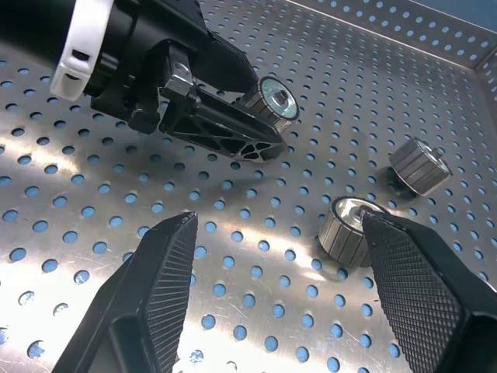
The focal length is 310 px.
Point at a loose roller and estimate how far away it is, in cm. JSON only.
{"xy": [351, 228], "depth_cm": 15.9}
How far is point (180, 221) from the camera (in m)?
0.09
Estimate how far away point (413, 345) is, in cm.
7.2
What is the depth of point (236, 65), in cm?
18.2
